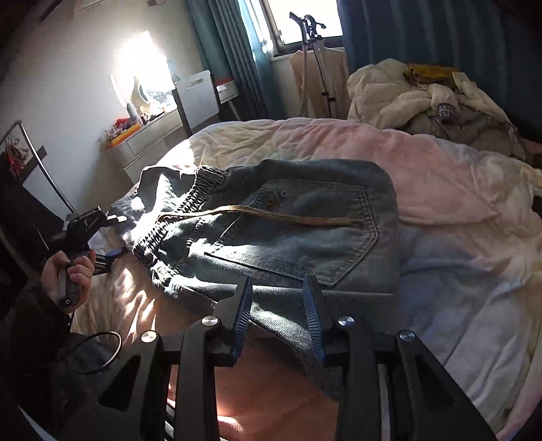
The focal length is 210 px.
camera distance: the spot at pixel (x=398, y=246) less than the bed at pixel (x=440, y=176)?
yes

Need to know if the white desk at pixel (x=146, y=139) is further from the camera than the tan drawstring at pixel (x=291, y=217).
yes

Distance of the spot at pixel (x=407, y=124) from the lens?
roughly 66.7 centimeters

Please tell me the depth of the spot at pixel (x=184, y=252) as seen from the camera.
roughly 25.1 centimeters

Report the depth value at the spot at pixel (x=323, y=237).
roughly 22.5 centimeters

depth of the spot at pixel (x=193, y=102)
roughly 106.1 centimeters

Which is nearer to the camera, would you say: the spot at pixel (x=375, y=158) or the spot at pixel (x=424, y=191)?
the spot at pixel (x=424, y=191)

